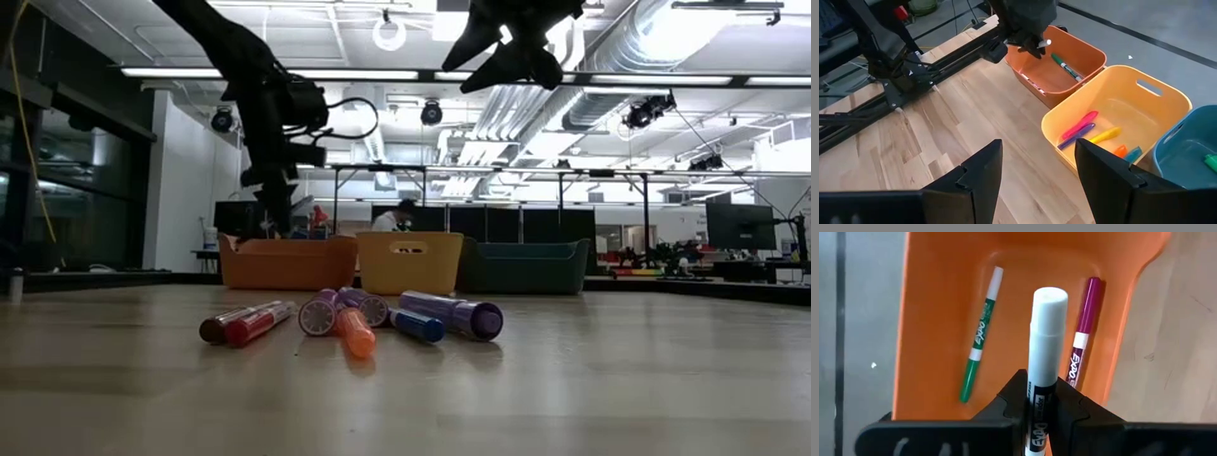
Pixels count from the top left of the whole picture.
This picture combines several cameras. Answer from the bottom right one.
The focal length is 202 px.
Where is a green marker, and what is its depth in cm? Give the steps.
Pixel: (979, 344)
Edges: (963, 401), (999, 267)
Apparent size = sqrt((999 - 963)^2 + (401 - 267)^2) = 139 px
True size ≈ 13.4 cm
Depth = focal length * true size / apparent size = 202 * 13.4 / 139 = 19.5 cm
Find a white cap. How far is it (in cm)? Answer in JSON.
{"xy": [1047, 332], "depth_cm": 6.3}
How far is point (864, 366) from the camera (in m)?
1.34
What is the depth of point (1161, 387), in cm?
17.0
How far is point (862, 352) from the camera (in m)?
1.32
